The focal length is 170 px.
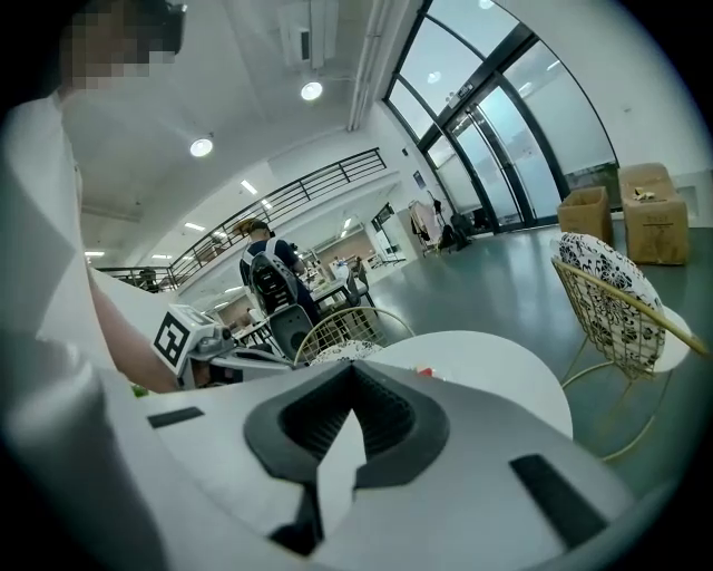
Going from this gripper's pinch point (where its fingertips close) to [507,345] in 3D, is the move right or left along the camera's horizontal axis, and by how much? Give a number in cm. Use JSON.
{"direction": "right", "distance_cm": 31.4}

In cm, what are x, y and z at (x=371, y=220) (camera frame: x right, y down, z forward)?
(53.4, -205.2, 557.4)

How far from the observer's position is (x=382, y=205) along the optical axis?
17.252ft

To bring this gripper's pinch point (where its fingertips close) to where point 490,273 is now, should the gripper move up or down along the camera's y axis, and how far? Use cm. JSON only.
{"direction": "up", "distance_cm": 14.1}

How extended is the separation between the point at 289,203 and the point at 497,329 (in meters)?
5.09

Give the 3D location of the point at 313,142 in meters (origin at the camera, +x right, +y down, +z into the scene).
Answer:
(-1.280, -4.174, 4.184)

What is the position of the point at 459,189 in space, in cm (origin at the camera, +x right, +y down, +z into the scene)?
(240.5, -211.5, 327.4)

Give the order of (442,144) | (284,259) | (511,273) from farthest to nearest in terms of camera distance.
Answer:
(442,144), (511,273), (284,259)

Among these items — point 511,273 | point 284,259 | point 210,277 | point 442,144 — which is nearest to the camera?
point 284,259

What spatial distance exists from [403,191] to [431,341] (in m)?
5.21

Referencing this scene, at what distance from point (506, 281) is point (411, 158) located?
370.0 cm

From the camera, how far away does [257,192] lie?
416.5 cm

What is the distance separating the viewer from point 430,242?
415.5 centimetres

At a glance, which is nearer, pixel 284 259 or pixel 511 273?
pixel 284 259

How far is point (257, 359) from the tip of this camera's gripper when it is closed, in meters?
0.19

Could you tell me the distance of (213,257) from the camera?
13.634ft

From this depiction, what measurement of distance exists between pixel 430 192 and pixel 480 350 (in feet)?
13.95

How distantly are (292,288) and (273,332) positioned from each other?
376 mm

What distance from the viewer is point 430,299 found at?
2.35m

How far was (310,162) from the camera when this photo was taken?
13.855 ft

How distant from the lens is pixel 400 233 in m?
4.79

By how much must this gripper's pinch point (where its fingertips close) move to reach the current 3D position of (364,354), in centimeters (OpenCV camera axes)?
(4.8, 28.6, 62.7)

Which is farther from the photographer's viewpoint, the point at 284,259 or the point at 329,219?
the point at 329,219

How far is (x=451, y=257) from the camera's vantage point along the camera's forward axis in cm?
340.3

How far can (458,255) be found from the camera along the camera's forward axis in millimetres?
3235

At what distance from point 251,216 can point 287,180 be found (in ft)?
4.92
